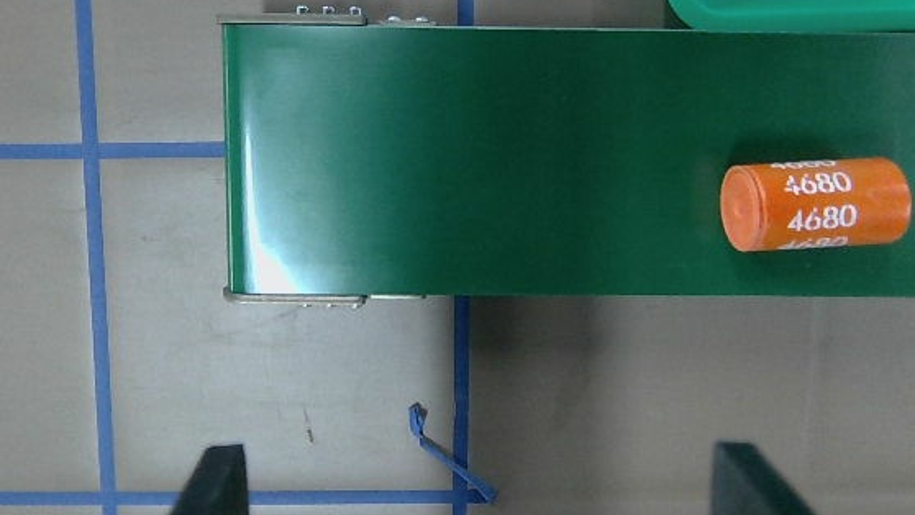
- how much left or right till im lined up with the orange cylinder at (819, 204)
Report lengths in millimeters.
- 185 millimeters right.
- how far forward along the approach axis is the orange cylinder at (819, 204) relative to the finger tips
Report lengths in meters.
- 0.222 meters.
